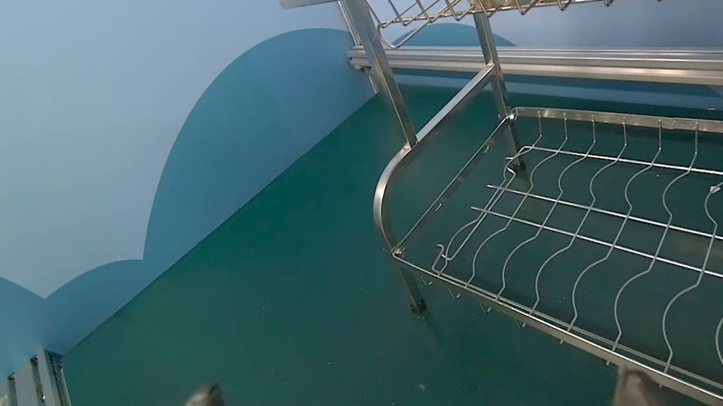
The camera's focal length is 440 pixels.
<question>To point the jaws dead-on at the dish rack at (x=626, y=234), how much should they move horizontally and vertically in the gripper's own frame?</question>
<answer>9.0 inches right, 7.4 inches down</answer>
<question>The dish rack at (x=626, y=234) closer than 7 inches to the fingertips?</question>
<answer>nope</answer>
